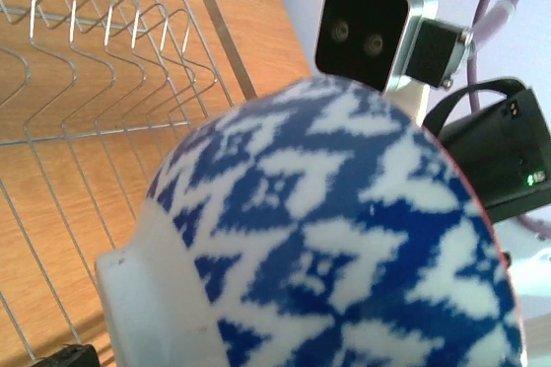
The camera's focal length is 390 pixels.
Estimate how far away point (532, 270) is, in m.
0.279
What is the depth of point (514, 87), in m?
0.207
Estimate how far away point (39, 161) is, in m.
0.310
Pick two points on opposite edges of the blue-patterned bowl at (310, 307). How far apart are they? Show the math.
Actual size ≈ 7.2 cm
Edges: (98, 273), (506, 273)
Apparent size = 506 - 98 = 408 px
